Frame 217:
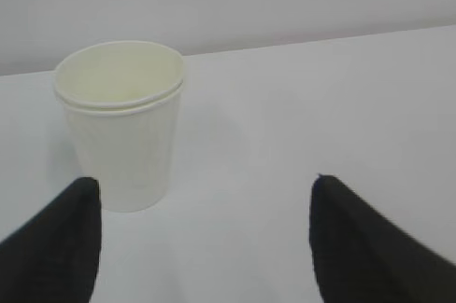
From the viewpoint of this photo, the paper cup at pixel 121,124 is 24.1 centimetres away.
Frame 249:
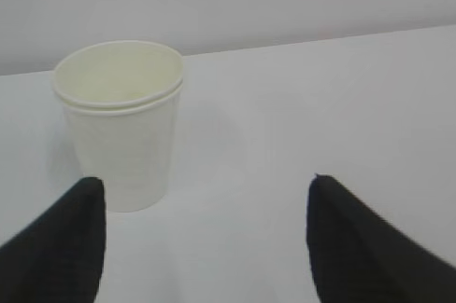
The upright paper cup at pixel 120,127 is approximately 6.0 centimetres in width.
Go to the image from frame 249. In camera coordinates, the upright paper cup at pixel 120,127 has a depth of 24.3 centimetres.
